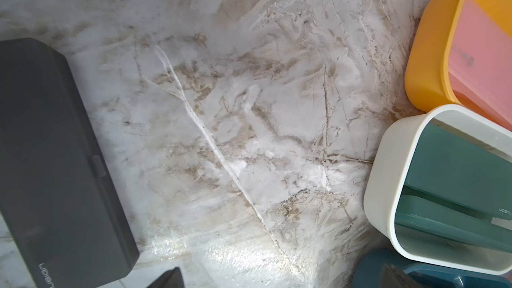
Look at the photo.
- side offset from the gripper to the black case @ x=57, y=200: left 18.3 centimeters
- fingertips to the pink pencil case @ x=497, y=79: 34.6 centimeters
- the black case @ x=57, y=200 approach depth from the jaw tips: 7.4 centimeters
